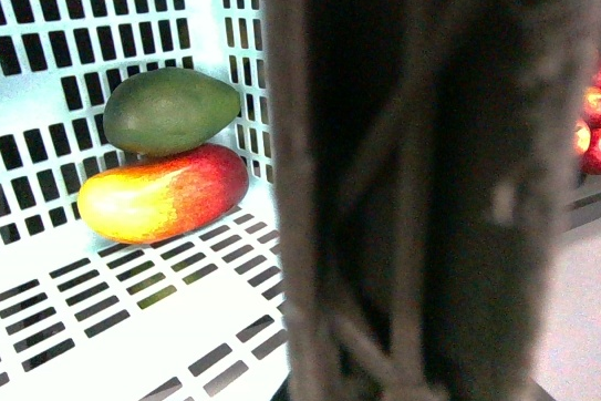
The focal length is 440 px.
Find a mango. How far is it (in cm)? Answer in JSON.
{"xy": [164, 194], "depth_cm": 28.4}
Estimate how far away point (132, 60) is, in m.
0.303
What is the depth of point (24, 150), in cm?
27.7
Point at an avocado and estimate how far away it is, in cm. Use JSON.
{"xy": [171, 111], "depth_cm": 27.7}
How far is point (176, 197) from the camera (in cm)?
28.8
